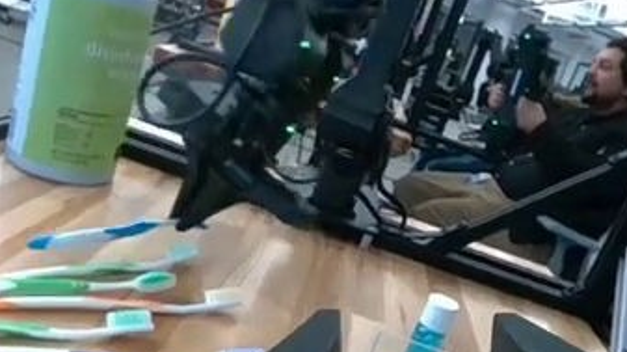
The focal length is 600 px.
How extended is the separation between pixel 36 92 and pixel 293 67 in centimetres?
29.8

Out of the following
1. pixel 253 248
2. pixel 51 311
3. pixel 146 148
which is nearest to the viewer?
pixel 51 311

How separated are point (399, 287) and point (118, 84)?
392 mm

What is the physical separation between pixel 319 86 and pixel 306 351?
0.469 m

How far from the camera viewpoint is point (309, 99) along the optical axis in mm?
543

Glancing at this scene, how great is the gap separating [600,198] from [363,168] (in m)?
0.326

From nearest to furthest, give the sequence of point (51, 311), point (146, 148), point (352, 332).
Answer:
point (51, 311)
point (352, 332)
point (146, 148)

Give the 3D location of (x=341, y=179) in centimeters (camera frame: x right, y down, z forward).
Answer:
(3.6, 0.6, 76.4)

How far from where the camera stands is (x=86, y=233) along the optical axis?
0.591 m

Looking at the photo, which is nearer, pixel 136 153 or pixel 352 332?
pixel 352 332

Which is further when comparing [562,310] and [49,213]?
[562,310]

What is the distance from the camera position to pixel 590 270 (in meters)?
0.787

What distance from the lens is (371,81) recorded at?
72.1 centimetres

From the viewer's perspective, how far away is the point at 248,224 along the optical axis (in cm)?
76.4

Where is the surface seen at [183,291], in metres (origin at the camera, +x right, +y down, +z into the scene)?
(-0.121, 0.108, 0.564)

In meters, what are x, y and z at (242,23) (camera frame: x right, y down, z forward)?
(-0.057, -0.125, 0.522)

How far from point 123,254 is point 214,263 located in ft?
0.305

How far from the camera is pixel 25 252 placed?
0.547m

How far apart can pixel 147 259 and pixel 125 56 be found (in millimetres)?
215

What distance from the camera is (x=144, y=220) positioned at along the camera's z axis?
25.75 inches

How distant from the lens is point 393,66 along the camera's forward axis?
28.22 inches

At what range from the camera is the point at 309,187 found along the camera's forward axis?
789mm

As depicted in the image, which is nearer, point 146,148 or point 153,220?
point 153,220
